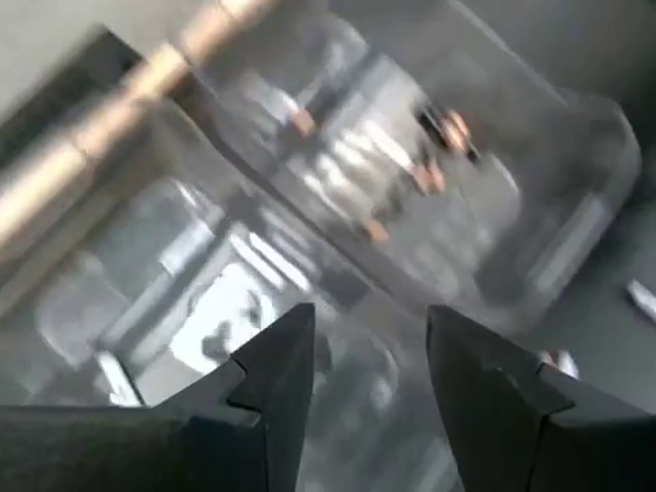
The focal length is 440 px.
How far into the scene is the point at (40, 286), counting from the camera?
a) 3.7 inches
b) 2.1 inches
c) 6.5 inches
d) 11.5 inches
d

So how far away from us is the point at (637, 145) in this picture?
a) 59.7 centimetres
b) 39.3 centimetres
b

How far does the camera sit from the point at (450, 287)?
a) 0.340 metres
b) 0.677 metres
a

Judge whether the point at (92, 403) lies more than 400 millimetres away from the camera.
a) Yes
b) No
b

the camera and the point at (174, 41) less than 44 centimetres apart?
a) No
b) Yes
b

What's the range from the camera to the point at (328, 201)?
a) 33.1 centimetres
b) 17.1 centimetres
a

